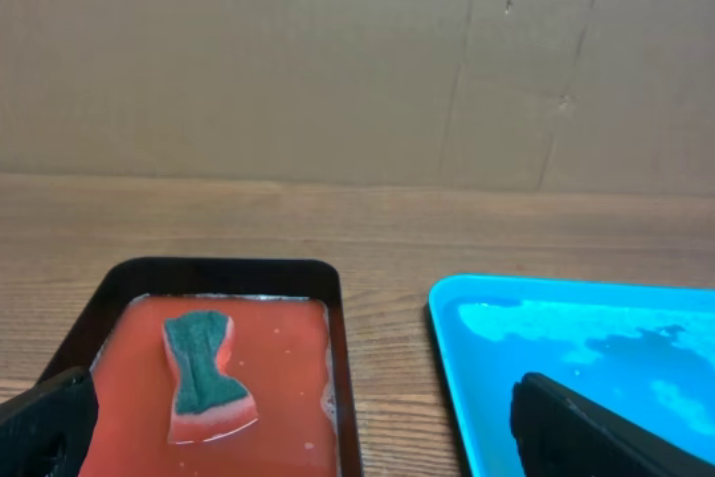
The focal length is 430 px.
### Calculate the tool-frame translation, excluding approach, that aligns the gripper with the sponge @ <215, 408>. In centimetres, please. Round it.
5 cm left and 13 cm down

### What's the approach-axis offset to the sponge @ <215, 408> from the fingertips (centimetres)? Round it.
11 cm

